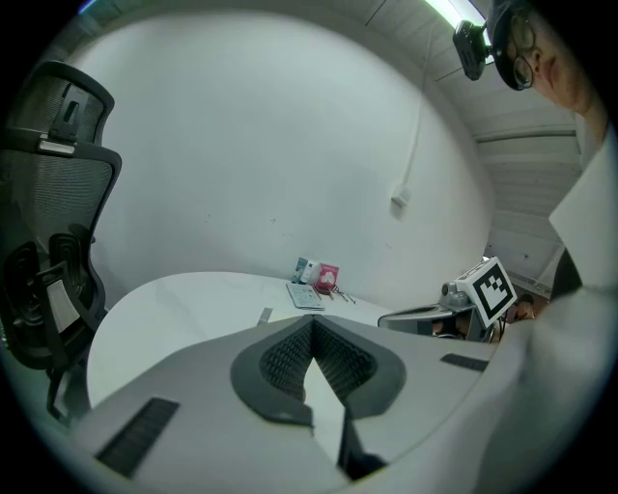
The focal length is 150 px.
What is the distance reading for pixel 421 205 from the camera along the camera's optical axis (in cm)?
71.6

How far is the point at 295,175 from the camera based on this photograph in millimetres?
526

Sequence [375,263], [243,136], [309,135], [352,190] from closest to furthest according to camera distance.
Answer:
1. [243,136]
2. [309,135]
3. [352,190]
4. [375,263]

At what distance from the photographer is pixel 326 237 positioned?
0.613 meters

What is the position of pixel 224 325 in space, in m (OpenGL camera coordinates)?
(-0.176, -0.166, -0.251)

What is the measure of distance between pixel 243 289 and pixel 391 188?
2.529ft

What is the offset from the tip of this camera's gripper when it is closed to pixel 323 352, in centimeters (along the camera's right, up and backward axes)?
(0.1, -2.4, 2.0)

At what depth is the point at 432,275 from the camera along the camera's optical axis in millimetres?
867

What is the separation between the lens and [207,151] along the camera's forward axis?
42.2 cm

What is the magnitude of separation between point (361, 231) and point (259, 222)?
1.466ft

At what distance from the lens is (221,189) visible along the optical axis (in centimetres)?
46.9

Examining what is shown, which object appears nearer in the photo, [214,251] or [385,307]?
[214,251]

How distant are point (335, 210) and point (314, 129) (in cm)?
35.1

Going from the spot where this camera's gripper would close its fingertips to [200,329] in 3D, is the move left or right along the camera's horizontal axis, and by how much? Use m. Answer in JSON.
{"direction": "left", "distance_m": 0.215}

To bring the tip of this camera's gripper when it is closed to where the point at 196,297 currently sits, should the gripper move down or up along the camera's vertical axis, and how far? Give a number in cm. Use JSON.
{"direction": "down", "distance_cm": 7.0}

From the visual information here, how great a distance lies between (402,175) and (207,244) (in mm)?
961

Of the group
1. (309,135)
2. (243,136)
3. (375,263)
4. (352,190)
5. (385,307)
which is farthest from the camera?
(385,307)

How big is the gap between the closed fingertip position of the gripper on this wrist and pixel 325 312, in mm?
403

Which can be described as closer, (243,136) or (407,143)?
(243,136)

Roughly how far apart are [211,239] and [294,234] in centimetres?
32.1

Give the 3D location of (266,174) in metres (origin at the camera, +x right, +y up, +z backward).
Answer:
(-0.166, 0.264, -0.499)

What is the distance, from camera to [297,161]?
51.7 centimetres

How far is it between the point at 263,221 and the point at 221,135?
0.376m

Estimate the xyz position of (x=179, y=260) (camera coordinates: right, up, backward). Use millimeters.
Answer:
(-526, -61, -465)

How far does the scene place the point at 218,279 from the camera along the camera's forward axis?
1.266 feet

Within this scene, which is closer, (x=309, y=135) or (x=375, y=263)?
(x=309, y=135)

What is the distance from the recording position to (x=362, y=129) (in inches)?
21.55
